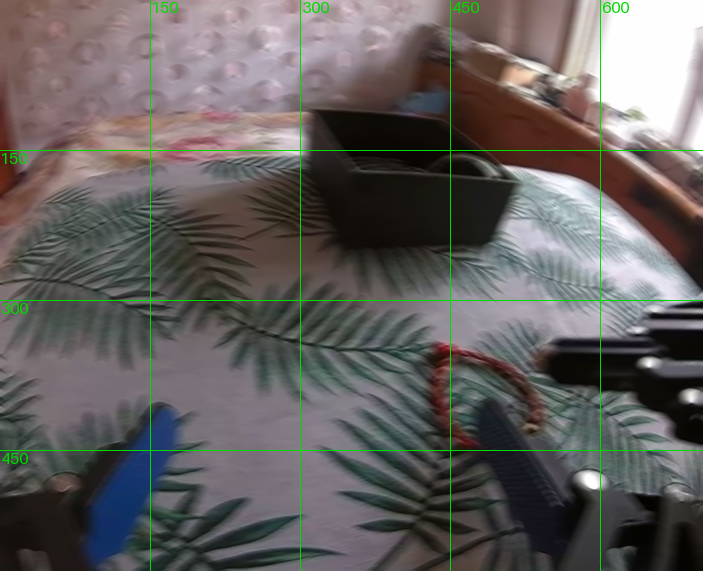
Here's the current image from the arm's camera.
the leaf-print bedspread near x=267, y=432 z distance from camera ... 14.1 cm.
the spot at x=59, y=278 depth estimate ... 18.0 cm.
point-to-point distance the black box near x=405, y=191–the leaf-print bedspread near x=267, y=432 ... 15.5 cm.
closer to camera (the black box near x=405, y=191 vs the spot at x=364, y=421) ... The spot at x=364, y=421.
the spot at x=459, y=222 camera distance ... 24.8 cm.
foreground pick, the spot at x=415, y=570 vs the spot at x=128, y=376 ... The spot at x=415, y=570.
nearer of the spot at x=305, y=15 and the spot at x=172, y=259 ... The spot at x=172, y=259.
